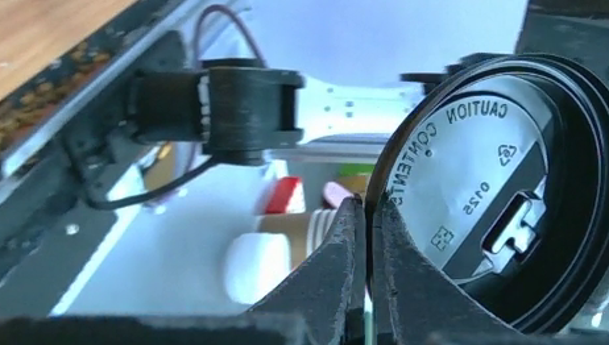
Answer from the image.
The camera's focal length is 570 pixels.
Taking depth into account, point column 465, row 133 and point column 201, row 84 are 36.9 centimeters apart.
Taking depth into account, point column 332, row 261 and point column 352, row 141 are 75.7 centimeters apart.
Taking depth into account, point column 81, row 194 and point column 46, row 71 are 9.7 centimeters apart.
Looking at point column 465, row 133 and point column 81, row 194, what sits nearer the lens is point column 465, row 133.
